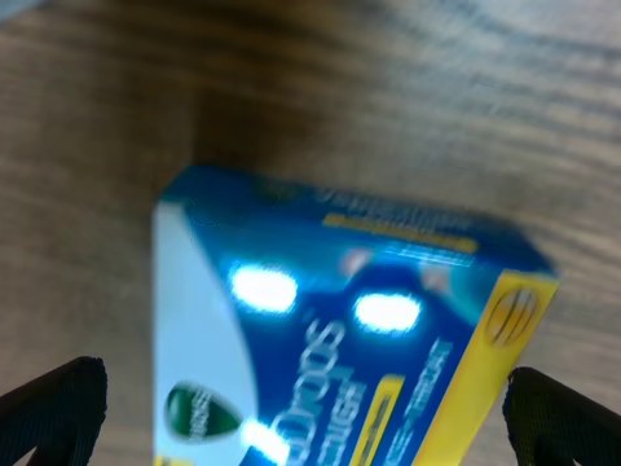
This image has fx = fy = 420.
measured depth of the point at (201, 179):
0.093m
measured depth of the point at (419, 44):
0.087m
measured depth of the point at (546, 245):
0.106m
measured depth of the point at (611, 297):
0.112m
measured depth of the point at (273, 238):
0.080m
